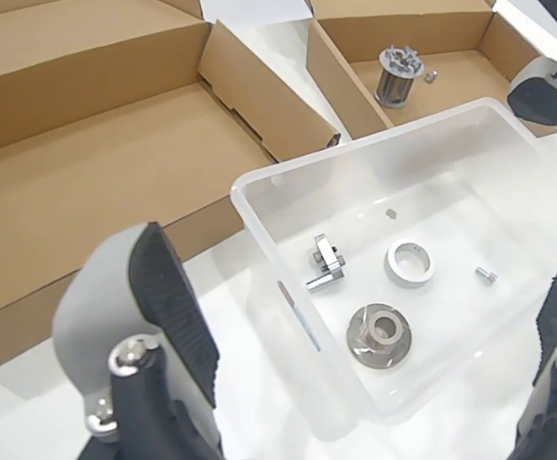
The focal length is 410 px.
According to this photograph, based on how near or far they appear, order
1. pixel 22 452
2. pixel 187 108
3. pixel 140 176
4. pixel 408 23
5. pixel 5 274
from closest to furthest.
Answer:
1. pixel 22 452
2. pixel 5 274
3. pixel 140 176
4. pixel 187 108
5. pixel 408 23

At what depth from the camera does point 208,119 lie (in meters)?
0.478

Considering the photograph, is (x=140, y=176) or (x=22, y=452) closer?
(x=22, y=452)

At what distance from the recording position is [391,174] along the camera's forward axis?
1.334ft

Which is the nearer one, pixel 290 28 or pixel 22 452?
pixel 22 452

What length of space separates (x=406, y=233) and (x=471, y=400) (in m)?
0.173

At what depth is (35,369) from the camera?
1.057 feet

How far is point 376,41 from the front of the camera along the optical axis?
557 mm

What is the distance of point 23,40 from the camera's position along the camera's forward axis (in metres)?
0.454

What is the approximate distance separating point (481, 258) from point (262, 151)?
26.5cm

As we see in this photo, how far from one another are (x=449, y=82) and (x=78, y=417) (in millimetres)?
590

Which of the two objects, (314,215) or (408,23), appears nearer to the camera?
(314,215)

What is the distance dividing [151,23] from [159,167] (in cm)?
17.1

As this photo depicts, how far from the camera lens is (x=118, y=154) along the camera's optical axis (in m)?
0.441

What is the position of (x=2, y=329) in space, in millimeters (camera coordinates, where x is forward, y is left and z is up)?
(292, 183, -67)

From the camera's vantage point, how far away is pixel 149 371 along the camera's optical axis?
0.305 feet

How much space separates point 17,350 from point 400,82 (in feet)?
1.508

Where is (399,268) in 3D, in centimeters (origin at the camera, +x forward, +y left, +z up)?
(38.8, -12.0, -3.8)

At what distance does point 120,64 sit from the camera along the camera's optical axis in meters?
0.452

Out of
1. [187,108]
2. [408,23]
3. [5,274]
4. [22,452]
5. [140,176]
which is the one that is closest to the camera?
[22,452]

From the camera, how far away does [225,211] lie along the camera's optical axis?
1.158ft

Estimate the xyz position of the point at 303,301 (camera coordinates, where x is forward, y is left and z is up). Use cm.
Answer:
(26.6, -1.7, -4.7)

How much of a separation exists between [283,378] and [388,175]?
0.724ft
